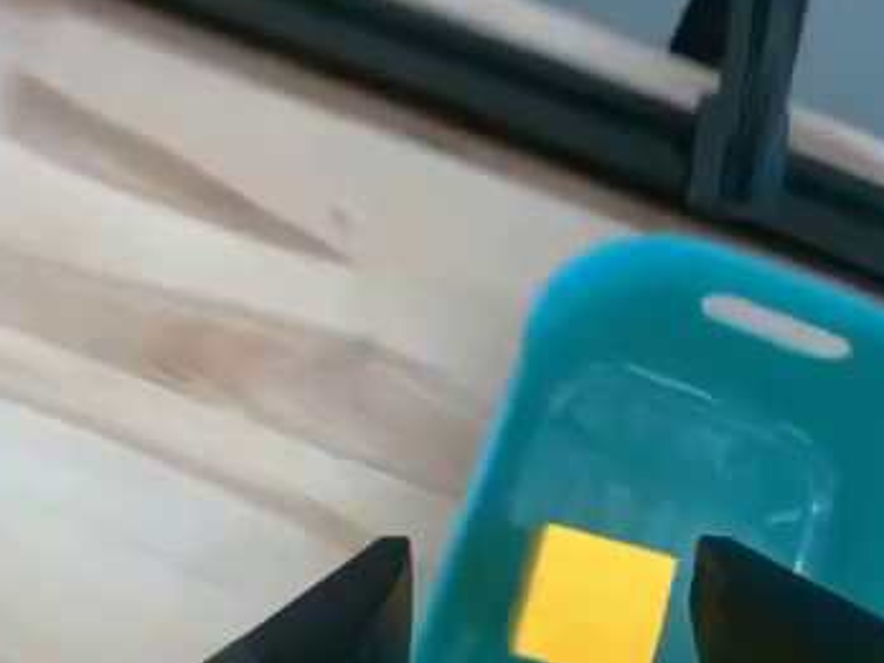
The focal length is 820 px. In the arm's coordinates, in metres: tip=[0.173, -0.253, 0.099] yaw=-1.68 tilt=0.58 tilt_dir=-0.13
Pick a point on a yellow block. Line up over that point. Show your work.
Yellow block: at (588, 621)
Going straight down, the gripper lands at: (524, 594)
Error right in the image ≈ 0.014 m
Error up in the image ≈ -0.006 m
Image right, in the arm's axes = (cos(yaw), sin(yaw)) = (cos(-1.68), sin(-1.68)) = (-0.109, -0.994)
Image up, in the arm's axes = (-sin(yaw), cos(yaw)) = (0.994, -0.109)
Move = error right × image right + error up × image up = 0.014 × (-0.109, -0.994) + (-0.006) × (0.994, -0.109) = (-0.007, -0.013) m
New position = tip + move = (0.173, -0.253) + (-0.007, -0.013) = (0.166, -0.266) m
Length of the move = √((-0.007)² + (-0.013)²) = 0.015 m
Lined up before the move (within 0.02 m)? 0.015 < 0.02, so yes
